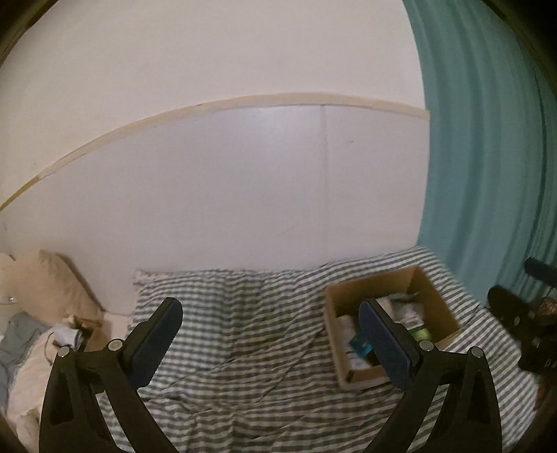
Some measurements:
### Is point (448, 203) less than 30 cm from the camera? Answer yes or no.
no

### How far away from the viewer does point (295, 109) sit in centimeters?
41.1 cm

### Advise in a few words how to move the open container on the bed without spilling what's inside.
Keep it level and upright.

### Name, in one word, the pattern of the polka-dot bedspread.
Checked

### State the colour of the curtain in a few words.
Muted blue-green.

